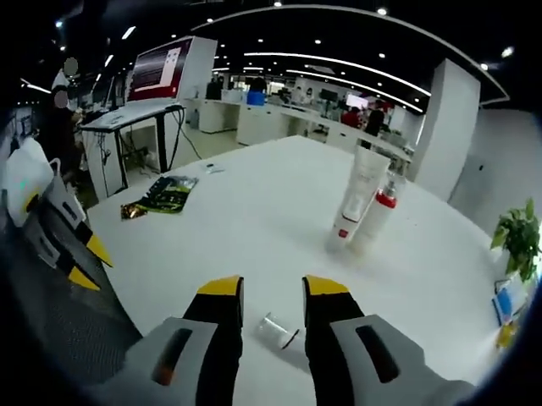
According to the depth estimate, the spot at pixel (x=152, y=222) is 27.9 centimeters from the camera.
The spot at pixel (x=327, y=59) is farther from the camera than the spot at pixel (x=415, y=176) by 169.9 centimeters.
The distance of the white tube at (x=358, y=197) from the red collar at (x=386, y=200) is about 4.8 centimeters.
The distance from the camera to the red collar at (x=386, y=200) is 24.1 centimeters.
